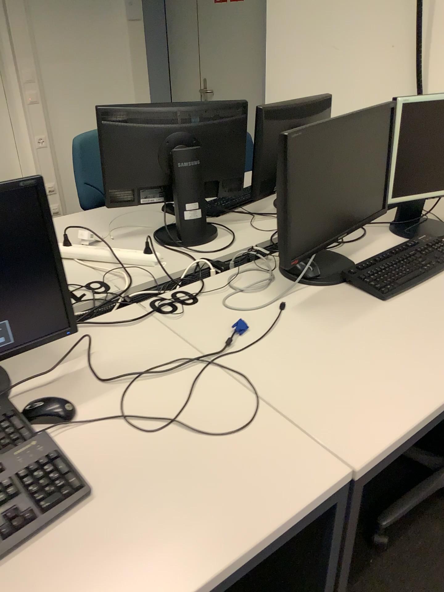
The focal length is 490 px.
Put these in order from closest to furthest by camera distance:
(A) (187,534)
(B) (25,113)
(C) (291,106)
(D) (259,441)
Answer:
1. (A) (187,534)
2. (D) (259,441)
3. (C) (291,106)
4. (B) (25,113)

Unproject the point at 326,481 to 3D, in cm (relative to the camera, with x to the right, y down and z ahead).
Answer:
(19, 34, 87)

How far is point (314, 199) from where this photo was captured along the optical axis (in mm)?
1384

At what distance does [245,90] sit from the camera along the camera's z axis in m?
3.32

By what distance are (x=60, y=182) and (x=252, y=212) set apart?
8.08 feet

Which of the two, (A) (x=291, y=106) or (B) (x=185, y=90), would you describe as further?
(B) (x=185, y=90)

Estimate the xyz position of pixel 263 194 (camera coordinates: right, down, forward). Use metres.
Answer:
(0.18, -0.40, 2.09)

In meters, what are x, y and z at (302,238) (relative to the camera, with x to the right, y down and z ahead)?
(0.24, -0.15, 1.43)

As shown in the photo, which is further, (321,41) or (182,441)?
(321,41)

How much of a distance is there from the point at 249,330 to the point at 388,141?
0.79 m

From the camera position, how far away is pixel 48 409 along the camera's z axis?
1.02m

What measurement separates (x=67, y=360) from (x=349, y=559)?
2.80ft

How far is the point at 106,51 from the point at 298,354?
360 centimetres

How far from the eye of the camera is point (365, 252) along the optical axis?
5.54ft

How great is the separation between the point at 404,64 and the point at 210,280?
4.84ft

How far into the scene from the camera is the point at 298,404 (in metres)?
1.04

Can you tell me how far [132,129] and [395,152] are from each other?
90cm

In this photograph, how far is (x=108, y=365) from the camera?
1.17 m

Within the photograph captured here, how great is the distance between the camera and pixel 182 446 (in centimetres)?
94

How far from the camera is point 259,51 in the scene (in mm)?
3045

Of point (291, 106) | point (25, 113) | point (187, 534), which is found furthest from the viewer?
point (25, 113)

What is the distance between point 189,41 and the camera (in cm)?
370

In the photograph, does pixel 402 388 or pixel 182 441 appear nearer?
pixel 182 441
